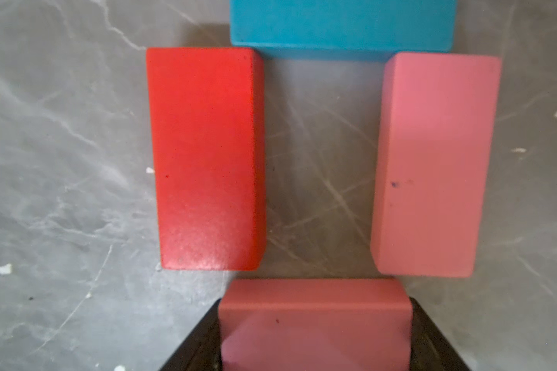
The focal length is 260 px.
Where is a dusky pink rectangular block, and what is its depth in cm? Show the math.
Position in the image: (307, 333)
Endpoints: (221, 333), (410, 333)
Size in the image = 410 - 221 = 189 px
Physical size ≈ 5.7 cm
Depth = focal length × physical size / size in the image = 260 × 5.7 / 189 = 7.8 cm
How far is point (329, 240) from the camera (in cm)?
9.2
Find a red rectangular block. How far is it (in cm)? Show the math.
Position in the image: (206, 85)
Endpoints: (204, 48), (207, 269)
Size in the image = √((207 - 204)² + (269 - 48)²) = 221 px
Physical size ≈ 5.7 cm
Depth = focal length × physical size / size in the image = 260 × 5.7 / 221 = 6.7 cm
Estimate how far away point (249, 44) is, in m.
0.068
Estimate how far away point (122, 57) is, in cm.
8.4
